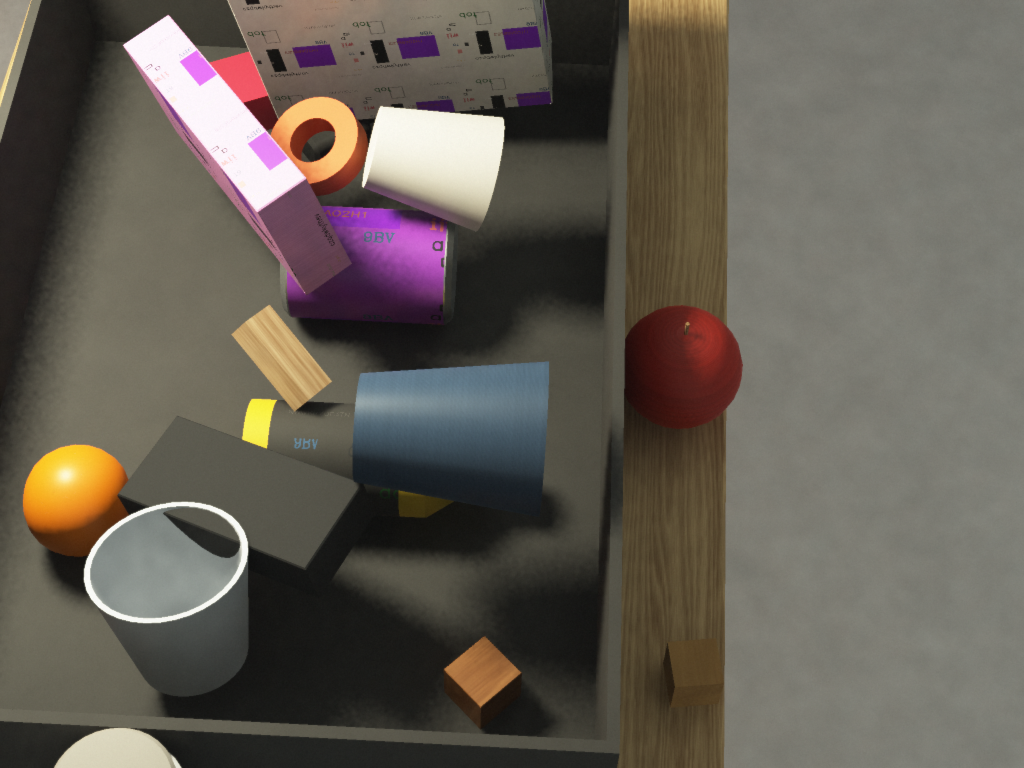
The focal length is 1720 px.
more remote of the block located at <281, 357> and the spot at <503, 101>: The spot at <503, 101>.
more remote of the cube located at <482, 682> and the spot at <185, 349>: The spot at <185, 349>.
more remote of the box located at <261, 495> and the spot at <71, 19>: The spot at <71, 19>.
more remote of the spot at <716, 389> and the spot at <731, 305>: The spot at <731, 305>.
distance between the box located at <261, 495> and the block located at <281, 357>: 98 mm.
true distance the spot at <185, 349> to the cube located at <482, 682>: 321 mm.
